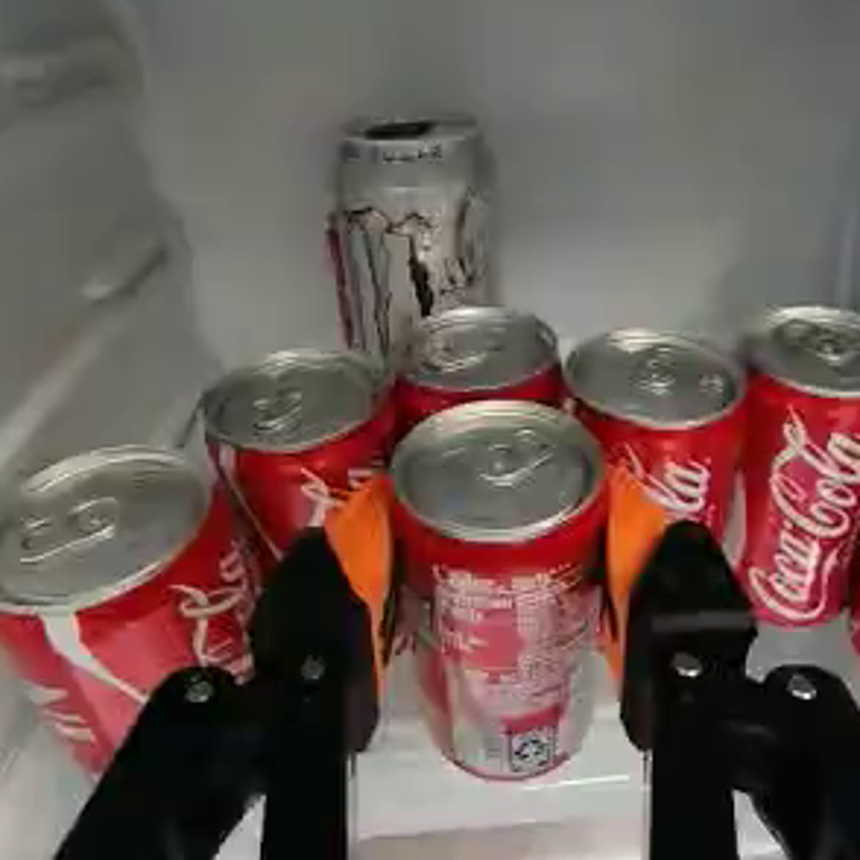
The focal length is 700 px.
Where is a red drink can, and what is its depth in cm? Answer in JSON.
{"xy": [832, 378], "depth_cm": 20.5}
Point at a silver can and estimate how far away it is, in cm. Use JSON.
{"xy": [410, 220], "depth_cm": 26.2}
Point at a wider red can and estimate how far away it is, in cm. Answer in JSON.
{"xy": [299, 425], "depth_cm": 19.3}
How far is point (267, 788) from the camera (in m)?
0.106
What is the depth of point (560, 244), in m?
0.391
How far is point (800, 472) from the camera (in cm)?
21.0
